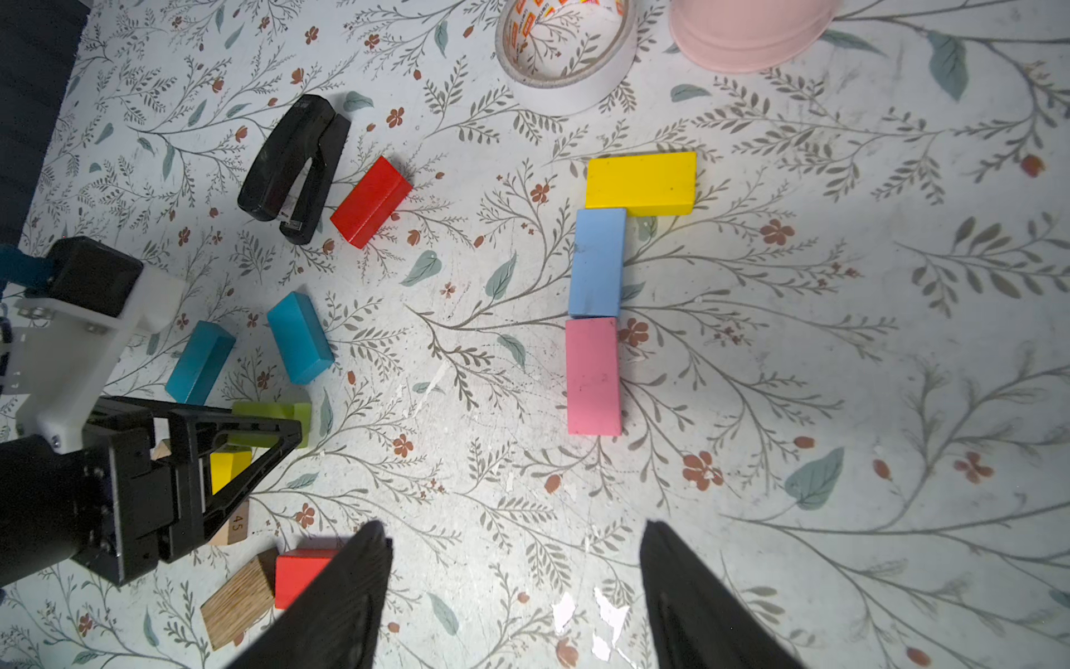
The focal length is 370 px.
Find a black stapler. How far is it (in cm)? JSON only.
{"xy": [293, 165], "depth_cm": 27.7}
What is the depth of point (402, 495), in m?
0.244
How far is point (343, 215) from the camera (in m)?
0.279
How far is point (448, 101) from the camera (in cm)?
28.7
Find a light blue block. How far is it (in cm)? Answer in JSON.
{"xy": [597, 264], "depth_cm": 21.7}
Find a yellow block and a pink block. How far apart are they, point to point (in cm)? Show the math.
Yellow block: pixel (638, 182), depth ~ 21.8 cm
Pink block: pixel (594, 375), depth ~ 20.7 cm
Offset in the image plane ~ 10.7 cm
Depth offset = 21.8 - 20.7 = 1.1 cm
Distance = sqrt(offset in the image plane**2 + depth offset**2) = sqrt(10.7**2 + 1.1**2) = 10.8 cm
